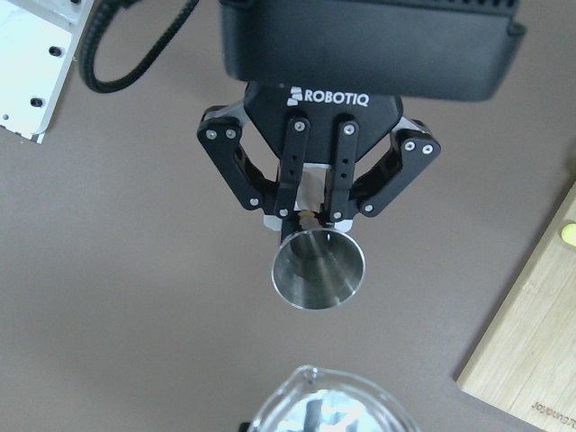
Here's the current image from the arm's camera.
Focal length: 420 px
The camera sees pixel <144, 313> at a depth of 52 cm.
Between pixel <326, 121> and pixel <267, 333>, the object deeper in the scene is pixel <267, 333>.
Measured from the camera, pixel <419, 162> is 22 cm away.
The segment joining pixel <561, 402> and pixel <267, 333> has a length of 37 cm.
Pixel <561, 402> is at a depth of 50 cm.
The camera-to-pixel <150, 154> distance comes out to 49 cm.
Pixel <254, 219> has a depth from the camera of 50 cm.
